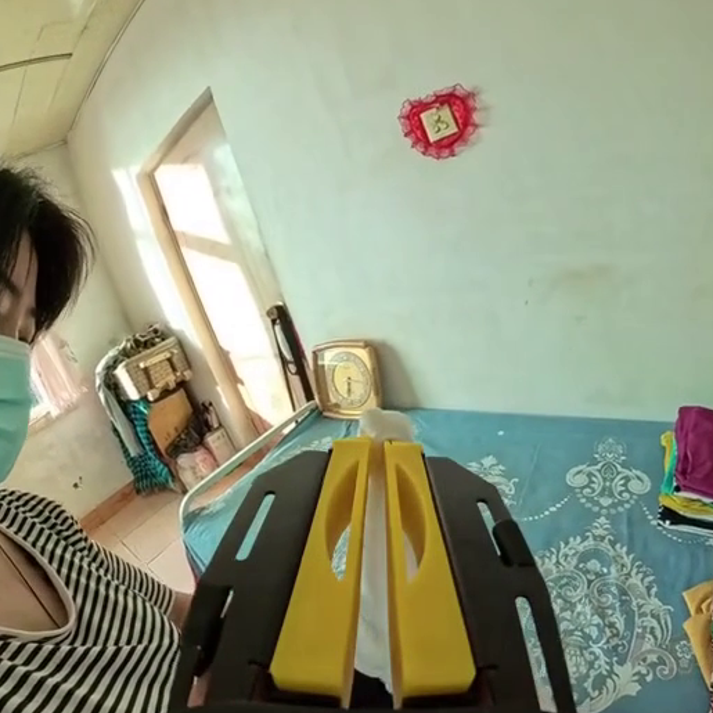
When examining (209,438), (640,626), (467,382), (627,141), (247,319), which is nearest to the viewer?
(640,626)

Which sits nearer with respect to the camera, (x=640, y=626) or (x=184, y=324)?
(x=640, y=626)

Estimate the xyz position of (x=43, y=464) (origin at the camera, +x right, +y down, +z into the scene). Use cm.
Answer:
(-285.8, 79.2, 276.1)

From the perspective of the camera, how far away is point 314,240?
1789 mm

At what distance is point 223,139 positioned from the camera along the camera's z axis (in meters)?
1.96

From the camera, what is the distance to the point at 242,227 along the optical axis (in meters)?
2.15

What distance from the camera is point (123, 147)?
2.42 metres

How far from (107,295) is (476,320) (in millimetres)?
3346

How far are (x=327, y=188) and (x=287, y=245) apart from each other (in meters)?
0.39

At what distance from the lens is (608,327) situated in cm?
115.9

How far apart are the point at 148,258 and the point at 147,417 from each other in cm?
123.5

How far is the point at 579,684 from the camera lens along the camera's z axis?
456mm

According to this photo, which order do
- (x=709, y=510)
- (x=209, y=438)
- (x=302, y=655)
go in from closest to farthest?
(x=302, y=655)
(x=709, y=510)
(x=209, y=438)

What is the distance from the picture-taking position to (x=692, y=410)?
2.821 ft

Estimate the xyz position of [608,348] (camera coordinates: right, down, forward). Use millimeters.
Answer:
(860, -68, 1179)

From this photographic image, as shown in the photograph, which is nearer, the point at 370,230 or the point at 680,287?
the point at 680,287

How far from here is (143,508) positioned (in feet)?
10.43

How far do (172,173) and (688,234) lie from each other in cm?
275.7

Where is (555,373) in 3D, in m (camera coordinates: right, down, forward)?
(0.735, 0.035, 1.328)

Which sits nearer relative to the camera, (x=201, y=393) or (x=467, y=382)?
(x=467, y=382)

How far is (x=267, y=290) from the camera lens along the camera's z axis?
221.5 centimetres

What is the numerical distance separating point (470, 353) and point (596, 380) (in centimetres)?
50.1

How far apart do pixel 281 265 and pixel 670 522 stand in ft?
6.33
